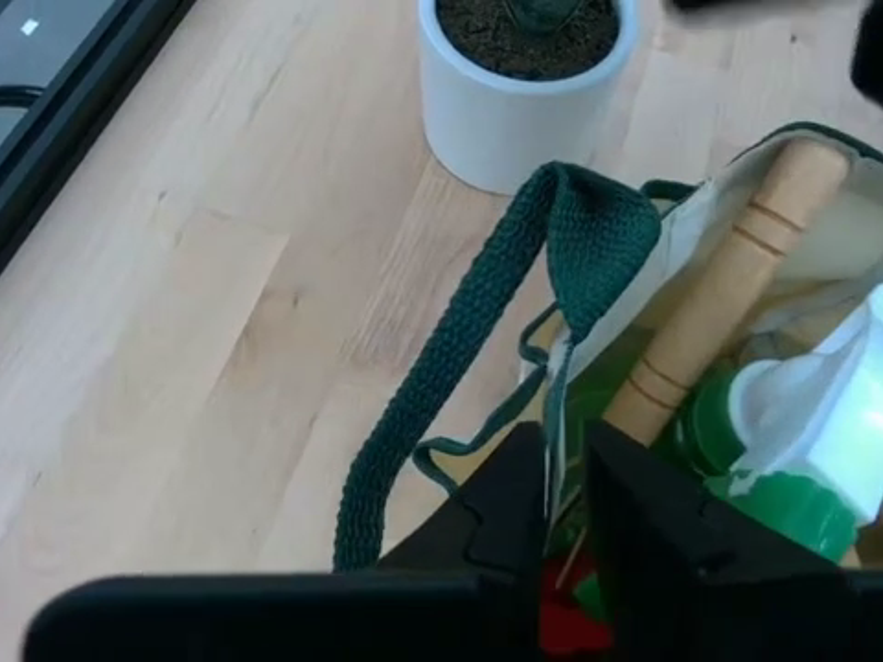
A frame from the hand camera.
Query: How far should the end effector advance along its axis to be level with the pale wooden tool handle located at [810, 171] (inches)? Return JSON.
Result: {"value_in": 1.8}
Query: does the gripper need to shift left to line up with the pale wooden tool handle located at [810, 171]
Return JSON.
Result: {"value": false}
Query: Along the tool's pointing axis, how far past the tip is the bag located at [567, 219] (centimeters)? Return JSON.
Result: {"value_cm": 2.1}
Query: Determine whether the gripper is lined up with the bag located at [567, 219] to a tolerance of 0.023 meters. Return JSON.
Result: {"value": false}
